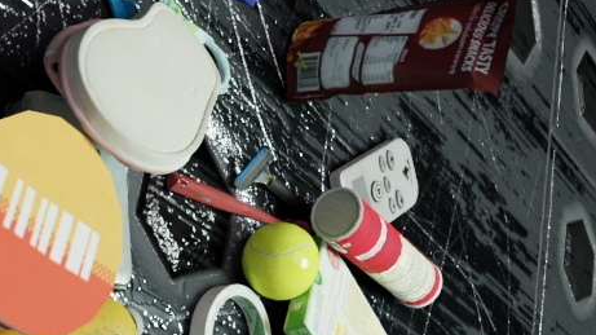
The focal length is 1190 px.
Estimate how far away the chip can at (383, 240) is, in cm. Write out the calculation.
Opposite edges: (316, 200), (438, 295)
Real size across the view ≈ 14.7 cm
Apparent size = √((438 - 316)² + (295 - 200)²) = 155 px
Depth = focal length · real size / apparent size = 1190 · 14.7 / 155 = 112.9 cm
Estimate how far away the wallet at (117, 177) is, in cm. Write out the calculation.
Opposite edges: (22, 96), (133, 278)
Real size across the view ≈ 14.5 cm
Apparent size = √((133 - 22)² + (278 - 96)²) = 213 px
Depth = focal length · real size / apparent size = 1190 · 14.5 / 213 = 81.0 cm
